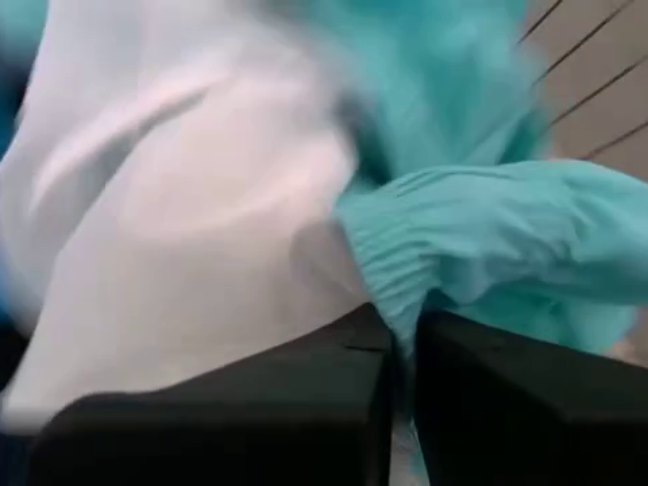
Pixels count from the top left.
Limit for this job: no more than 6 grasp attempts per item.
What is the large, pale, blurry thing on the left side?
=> A white cloth or garment
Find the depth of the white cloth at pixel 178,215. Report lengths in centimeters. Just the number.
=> 13.8
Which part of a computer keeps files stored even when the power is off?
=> The storage drive
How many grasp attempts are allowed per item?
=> 6 grasp attempts
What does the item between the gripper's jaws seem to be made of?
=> It seems to be made of thin, soft fabric.
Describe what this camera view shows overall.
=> Two dark gripper jaws at the bottom of the view are close around a bunched piece of fabric. More fabric in different colours fills much of the view, partly blurred. A greyish surface with dark lines shows in the upper right corner.
